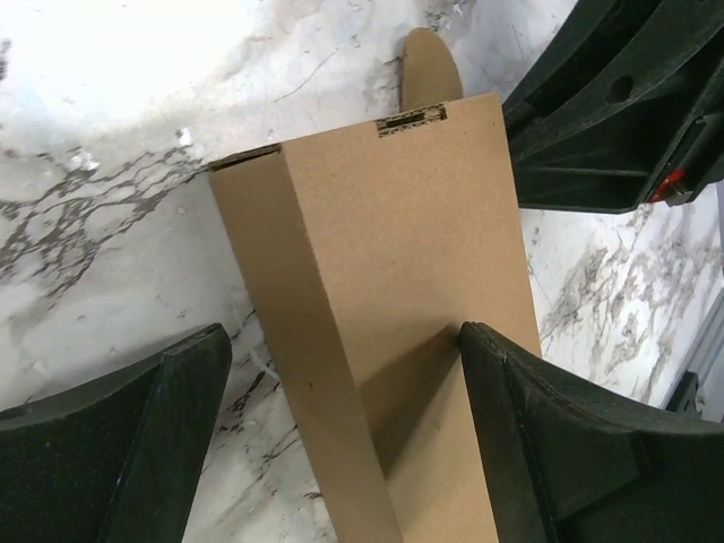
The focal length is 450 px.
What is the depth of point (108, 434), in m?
0.08
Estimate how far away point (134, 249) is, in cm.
13.3
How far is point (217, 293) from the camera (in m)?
0.15
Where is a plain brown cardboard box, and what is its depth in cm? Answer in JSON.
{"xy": [376, 236], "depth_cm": 12.4}
